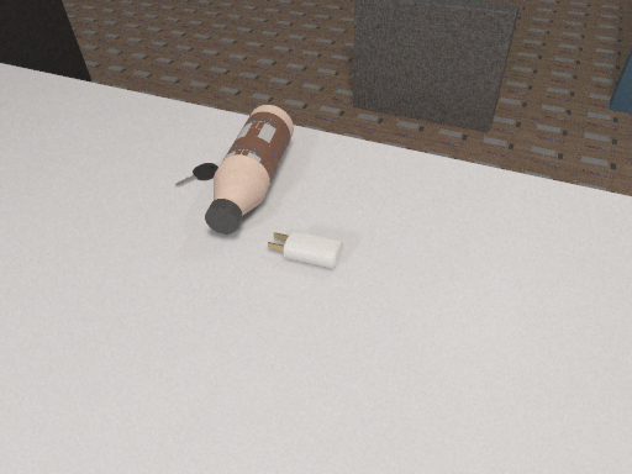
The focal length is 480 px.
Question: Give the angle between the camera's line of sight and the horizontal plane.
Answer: approx. 43°

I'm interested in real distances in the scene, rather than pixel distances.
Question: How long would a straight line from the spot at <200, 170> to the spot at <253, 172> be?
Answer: approx. 10 centimeters

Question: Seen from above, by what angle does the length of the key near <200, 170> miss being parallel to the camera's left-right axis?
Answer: approx. 61°

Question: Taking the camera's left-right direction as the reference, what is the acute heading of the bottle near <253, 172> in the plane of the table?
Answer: approx. 78°

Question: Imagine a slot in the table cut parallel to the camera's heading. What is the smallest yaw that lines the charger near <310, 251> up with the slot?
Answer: approx. 69°

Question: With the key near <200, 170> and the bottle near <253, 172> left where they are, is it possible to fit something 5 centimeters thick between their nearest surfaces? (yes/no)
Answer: no

